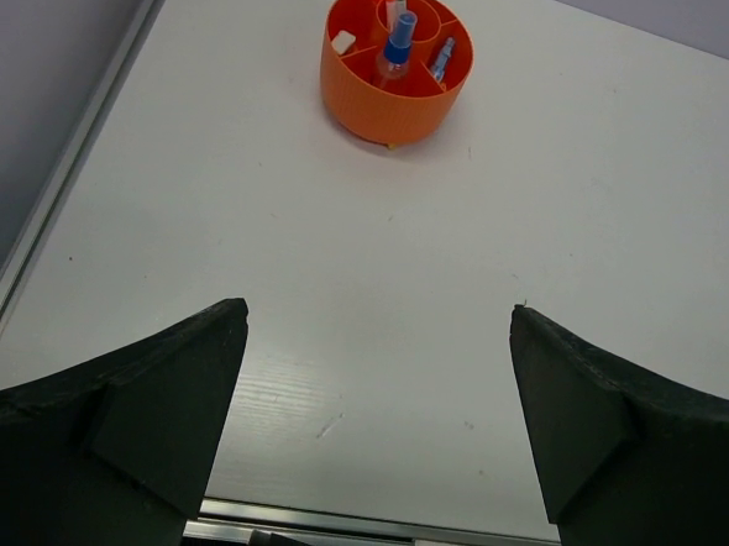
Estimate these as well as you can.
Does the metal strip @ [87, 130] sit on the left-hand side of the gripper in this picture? Yes
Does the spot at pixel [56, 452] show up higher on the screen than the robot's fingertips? No
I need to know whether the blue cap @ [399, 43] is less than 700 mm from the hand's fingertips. Yes
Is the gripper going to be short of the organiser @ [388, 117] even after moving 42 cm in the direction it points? No
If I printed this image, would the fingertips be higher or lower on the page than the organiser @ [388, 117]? Lower
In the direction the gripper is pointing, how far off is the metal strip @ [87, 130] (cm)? 30.1 cm
